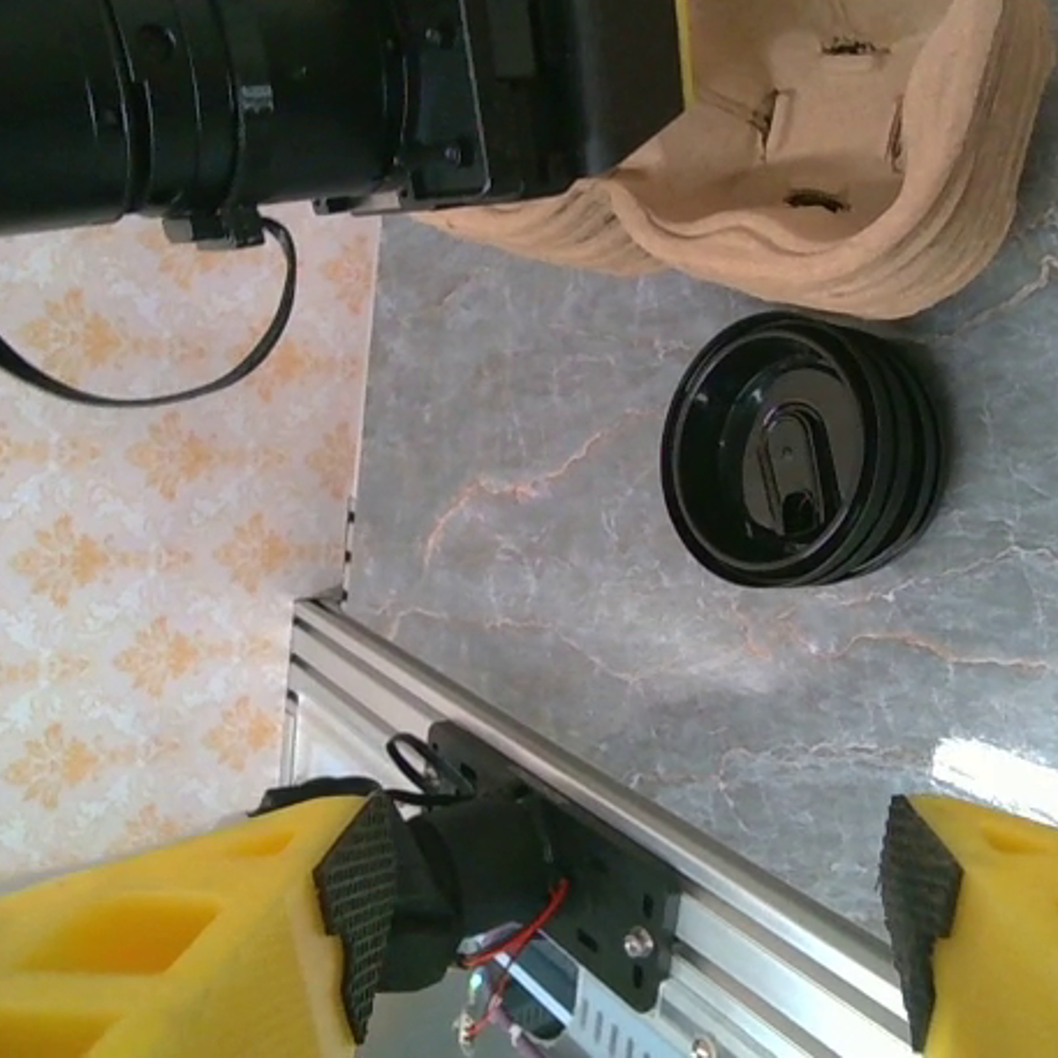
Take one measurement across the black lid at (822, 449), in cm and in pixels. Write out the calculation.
Physical size ≈ 9.5 cm
Endpoints: (663, 449), (941, 449)
Size in pixels = 941 - 663 = 278 px
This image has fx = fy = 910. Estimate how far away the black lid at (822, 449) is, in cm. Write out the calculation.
Depth = focal length * physical size / size in pixels = 910 * 9.5 / 278 = 31.1 cm
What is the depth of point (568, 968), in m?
0.46
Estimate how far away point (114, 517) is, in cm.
59.4
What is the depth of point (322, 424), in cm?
68.2
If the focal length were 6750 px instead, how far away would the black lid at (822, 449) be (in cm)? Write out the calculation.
Depth = focal length * physical size / size in pixels = 6750 * 9.5 / 278 = 230.7 cm
